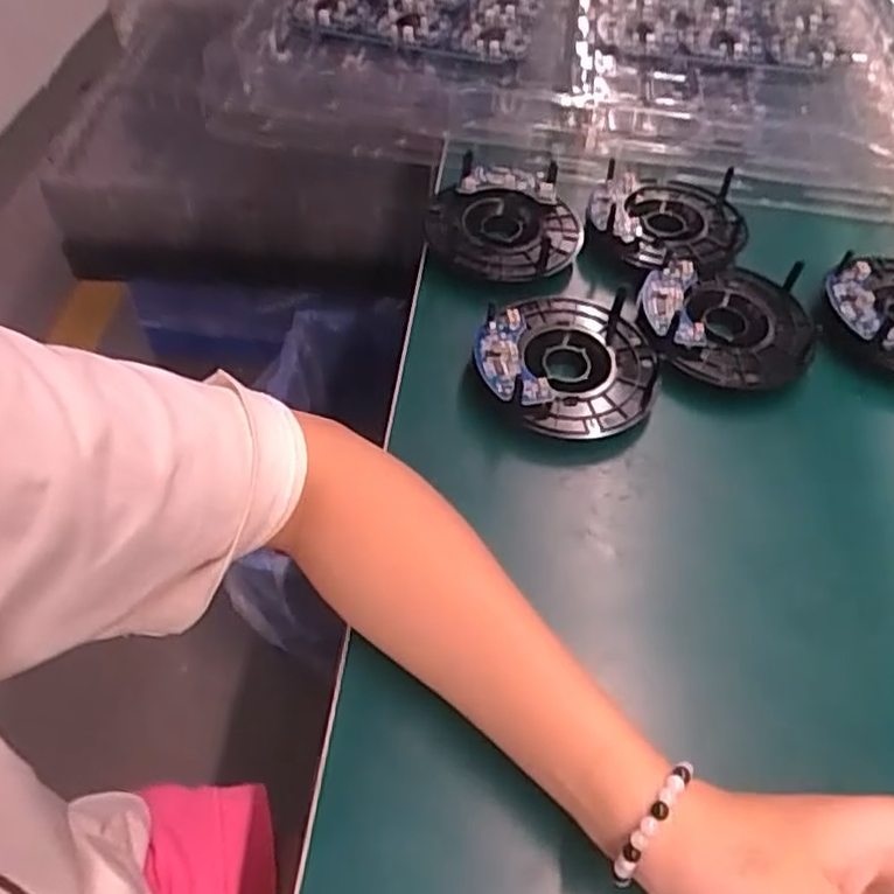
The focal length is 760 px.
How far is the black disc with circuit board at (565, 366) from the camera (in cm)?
42.6
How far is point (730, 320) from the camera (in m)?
0.434
